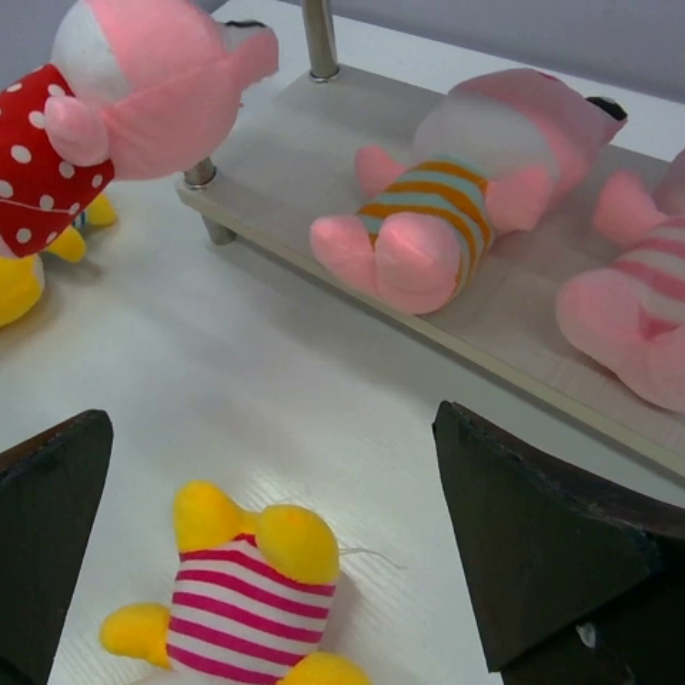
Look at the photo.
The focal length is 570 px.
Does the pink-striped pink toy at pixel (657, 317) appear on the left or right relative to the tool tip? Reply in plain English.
Relative to my fingers, the pink-striped pink toy at pixel (657, 317) is on my right.
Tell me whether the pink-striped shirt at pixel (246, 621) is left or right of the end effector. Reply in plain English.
In the photo, the pink-striped shirt at pixel (246, 621) is found to the left of the gripper.
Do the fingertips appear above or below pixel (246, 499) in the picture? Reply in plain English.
The fingertips appear above pixel (246, 499) in the picture.
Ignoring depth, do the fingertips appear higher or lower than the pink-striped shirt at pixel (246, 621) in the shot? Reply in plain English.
In the shot, the fingertips appear higher than the pink-striped shirt at pixel (246, 621).
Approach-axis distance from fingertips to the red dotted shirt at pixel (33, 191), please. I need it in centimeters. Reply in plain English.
Measured along the approach axis, the fingertips are short of the red dotted shirt at pixel (33, 191) by 14.2 cm.
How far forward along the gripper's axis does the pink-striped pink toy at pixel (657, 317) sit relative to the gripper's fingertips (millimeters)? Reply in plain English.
The forward distance from the fingertips along the gripper's pointing direction to the pink-striped pink toy at pixel (657, 317) is 88 mm.
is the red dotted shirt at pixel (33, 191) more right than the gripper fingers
no
